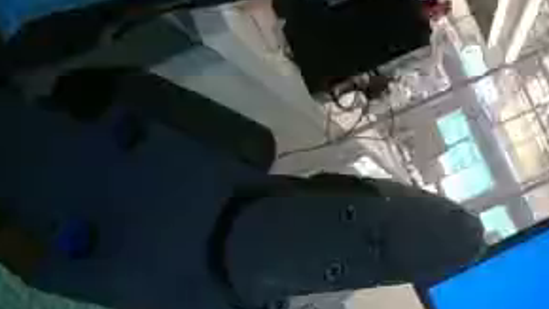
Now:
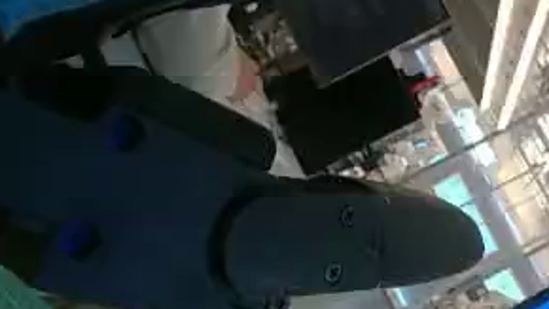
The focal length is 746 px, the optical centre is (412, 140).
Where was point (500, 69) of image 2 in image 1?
[511, 4]
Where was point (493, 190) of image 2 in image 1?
[494, 127]
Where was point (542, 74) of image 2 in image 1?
out of view
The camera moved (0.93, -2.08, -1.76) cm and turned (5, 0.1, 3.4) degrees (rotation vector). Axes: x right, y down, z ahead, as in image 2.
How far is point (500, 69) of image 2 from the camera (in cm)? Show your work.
Match in image 1: (511, 4)
Lens distortion: small
Without the rotation = (511, 4) rotated by (-5, -0.1, -3.4) degrees = (502, 65)
Disparity in y = 65 − 69 = -4 px, too small to triangulate
Depth ≈ 555.3 cm
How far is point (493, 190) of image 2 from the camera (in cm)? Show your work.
Match in image 1: (494, 127)
Lens distortion: small
Without the rotation = (494, 127) rotated by (-5, -0.1, -3.4) degrees = (494, 187)
Disparity in y = 187 − 190 = -3 px, too small to triangulate
Depth ≈ 535.3 cm
